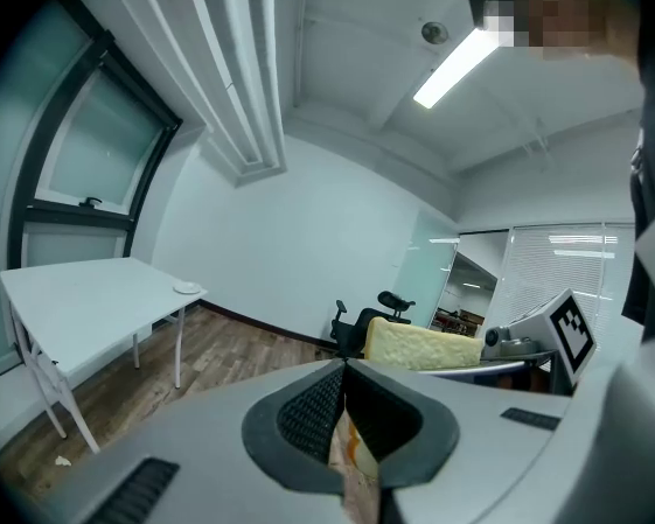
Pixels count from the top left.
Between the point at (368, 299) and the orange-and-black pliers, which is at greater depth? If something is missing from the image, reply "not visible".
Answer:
not visible
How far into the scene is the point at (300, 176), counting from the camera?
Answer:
6.8 feet
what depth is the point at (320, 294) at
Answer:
7.2 feet
